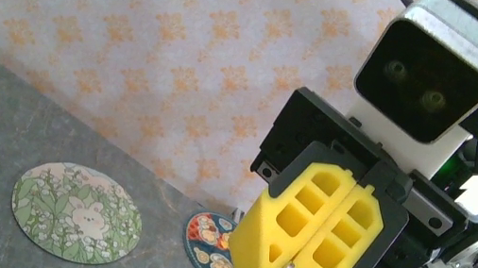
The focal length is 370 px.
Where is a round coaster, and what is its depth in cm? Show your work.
Position in the image: (74, 210)
Opposite edges: (16, 183), (136, 243)
Apparent size = √((136 - 16)² + (243 - 183)²) = 134 px
Actual size ≈ 17.9 cm
Distance from the camera = focal length · actual size / apparent size = 370 · 17.9 / 134 = 49.4 cm
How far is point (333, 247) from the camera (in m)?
0.138
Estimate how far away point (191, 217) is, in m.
0.679
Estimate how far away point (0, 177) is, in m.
0.481
